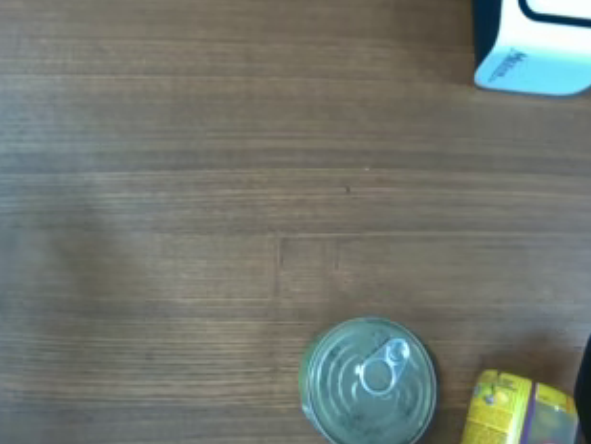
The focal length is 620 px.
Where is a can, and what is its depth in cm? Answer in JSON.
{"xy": [368, 377], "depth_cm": 35.1}
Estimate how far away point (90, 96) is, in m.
0.413
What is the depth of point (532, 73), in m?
0.429
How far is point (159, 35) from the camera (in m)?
0.433
